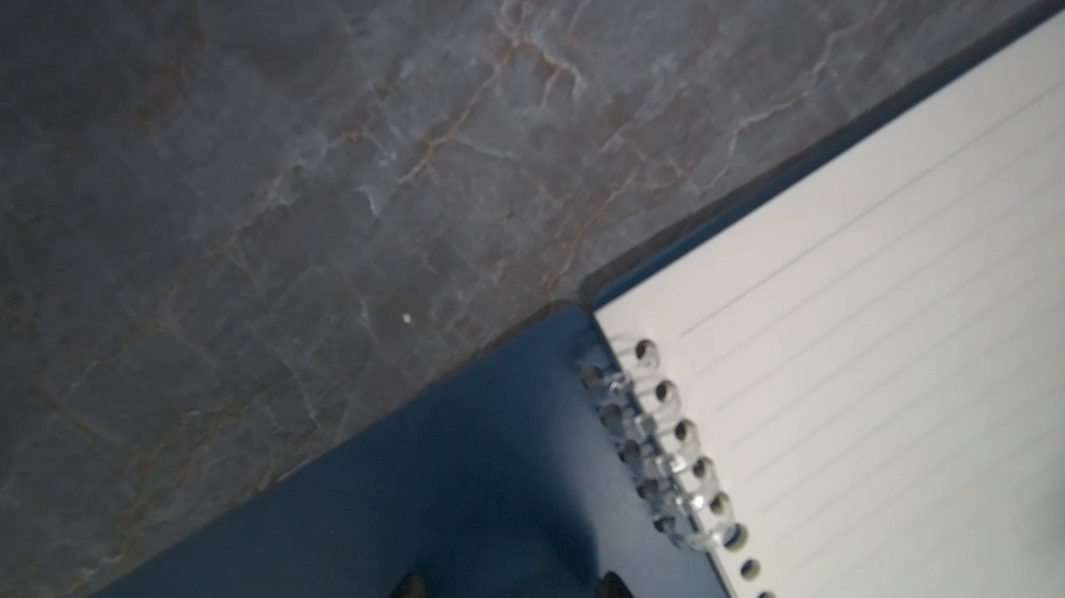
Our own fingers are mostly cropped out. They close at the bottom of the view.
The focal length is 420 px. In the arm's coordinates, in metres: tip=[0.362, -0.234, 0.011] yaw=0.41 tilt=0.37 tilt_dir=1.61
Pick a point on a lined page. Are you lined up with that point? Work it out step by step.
Lined page: pixel (883, 334)
Where the gripper would land: (511, 574)
Error right in the picture ≈ 0.090 m
Error up in the picture ≈ 0.052 m
Picture right, in the arm's axes = (cos(yaw), sin(yaw)) = (cos(0.41), sin(0.41)) = (0.917, 0.399)
Picture up, in the arm's axes = (-sin(yaw), cos(yaw)) = (-0.399, 0.917)
Move = error right × picture right + error up × picture up = 0.090 × (0.917, 0.399) + 0.052 × (-0.399, 0.917) = (0.062, 0.084) m
New position = tip + move = (0.362, -0.234) + (0.062, 0.084) = (0.424, -0.150) m
Length of the move = √(0.062² + 0.084²) = 0.104 m
Lined up (within 0.02 m)? 0.104 ≥ 0.02, so no
